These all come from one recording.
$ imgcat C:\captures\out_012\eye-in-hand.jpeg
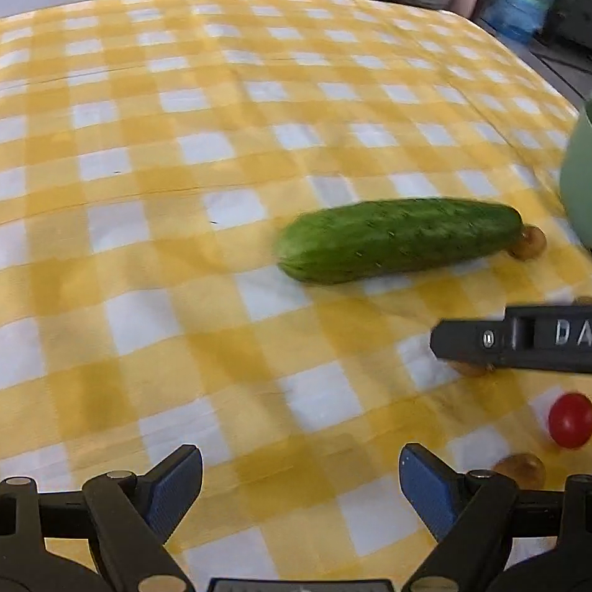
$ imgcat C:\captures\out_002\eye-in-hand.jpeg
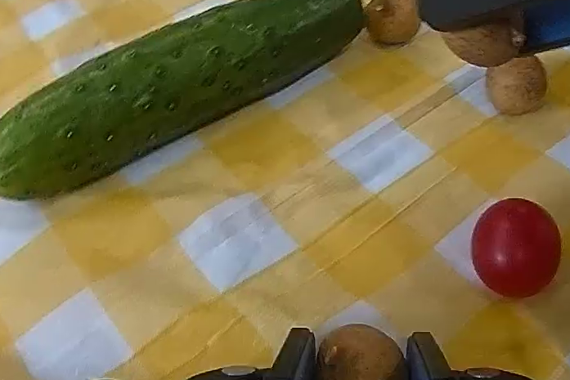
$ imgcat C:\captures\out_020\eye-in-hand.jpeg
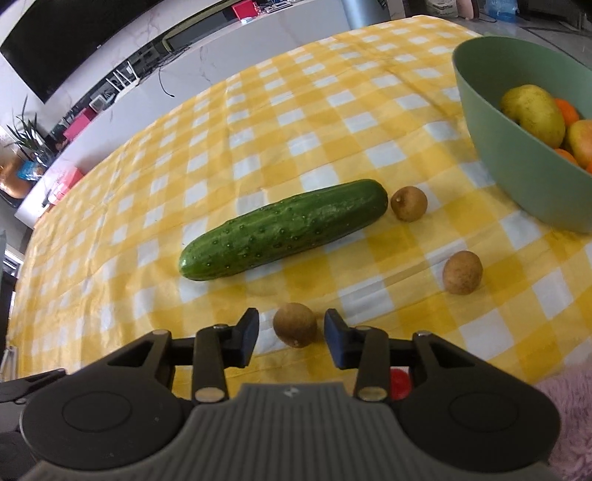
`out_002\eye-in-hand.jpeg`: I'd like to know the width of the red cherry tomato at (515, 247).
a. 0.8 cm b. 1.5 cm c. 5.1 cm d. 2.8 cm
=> d
